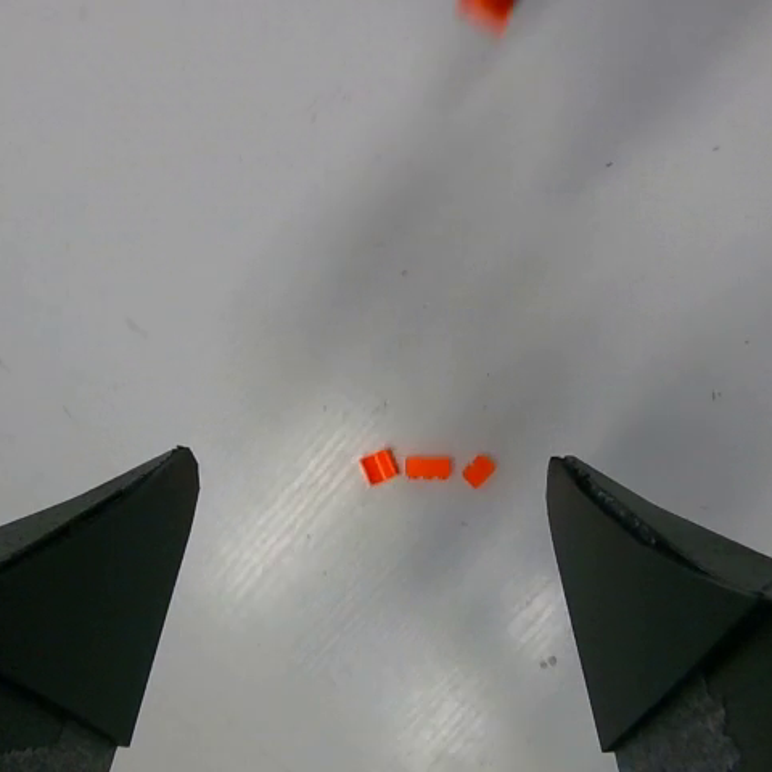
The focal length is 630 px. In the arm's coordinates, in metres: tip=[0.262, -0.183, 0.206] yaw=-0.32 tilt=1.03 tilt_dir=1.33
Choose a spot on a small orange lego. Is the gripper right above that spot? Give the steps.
Small orange lego: at (481, 467)
Spot straight below the gripper: (433, 474)
Offset right in the image ≈ 0.026 m
Offset up in the image ≈ 0.003 m
Image right, in the arm's axes = (cos(yaw), sin(yaw)) = (cos(-0.32), sin(-0.32)) = (0.949, -0.315)
Image up, in the arm's axes = (-sin(yaw), cos(yaw)) = (0.315, 0.949)
Move = offset right × image right + offset up × image up = 0.026 × (0.949, -0.315) + 0.003 × (0.315, 0.949) = (0.026, -0.005) m
Target = tip + move = (0.262, -0.183) + (0.026, -0.005) = (0.288, -0.188) m
Distance to move = √(0.026² + (-0.005)²) = 0.026 m
Lined up (within 0.02 m)? 0.026 ≥ 0.02, so no
